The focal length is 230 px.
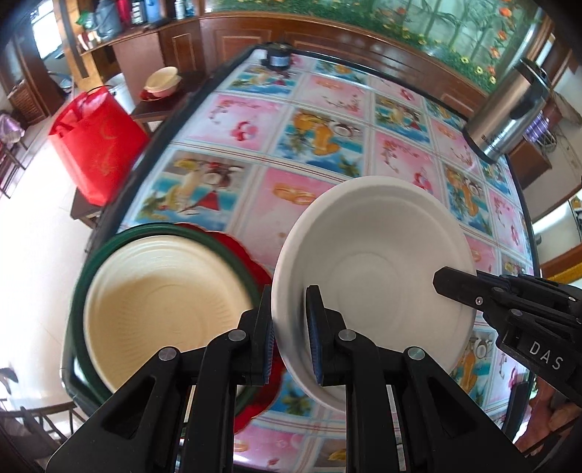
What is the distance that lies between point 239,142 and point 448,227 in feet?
0.927

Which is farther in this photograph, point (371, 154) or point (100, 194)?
point (100, 194)

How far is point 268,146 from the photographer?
303mm

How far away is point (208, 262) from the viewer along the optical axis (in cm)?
16.0

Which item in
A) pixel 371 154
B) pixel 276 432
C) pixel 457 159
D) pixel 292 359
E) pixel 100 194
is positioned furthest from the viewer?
pixel 100 194

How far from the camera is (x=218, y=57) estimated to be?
3.245 ft

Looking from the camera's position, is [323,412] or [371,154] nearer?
[323,412]

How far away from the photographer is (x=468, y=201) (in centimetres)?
31.9

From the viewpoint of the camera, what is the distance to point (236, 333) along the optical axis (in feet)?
0.259

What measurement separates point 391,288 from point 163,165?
315 millimetres

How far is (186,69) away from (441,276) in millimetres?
1555

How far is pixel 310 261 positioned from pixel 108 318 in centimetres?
17.2

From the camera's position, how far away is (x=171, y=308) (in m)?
0.167

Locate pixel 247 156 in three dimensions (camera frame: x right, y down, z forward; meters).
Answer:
(-0.059, -0.109, 0.293)

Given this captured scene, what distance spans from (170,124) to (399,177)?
1.229 feet

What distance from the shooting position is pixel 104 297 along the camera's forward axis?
0.137 metres

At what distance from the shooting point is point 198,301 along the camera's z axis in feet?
0.556

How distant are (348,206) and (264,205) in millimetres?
157

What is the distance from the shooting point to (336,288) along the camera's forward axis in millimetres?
143

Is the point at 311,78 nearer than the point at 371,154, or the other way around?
the point at 371,154

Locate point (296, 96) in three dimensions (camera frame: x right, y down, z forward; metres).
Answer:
(0.010, -0.257, 0.362)

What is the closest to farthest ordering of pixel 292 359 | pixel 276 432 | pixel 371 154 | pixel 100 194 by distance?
pixel 292 359
pixel 276 432
pixel 371 154
pixel 100 194

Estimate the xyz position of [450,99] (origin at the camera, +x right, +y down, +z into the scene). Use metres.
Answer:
(0.915, -0.789, 0.883)
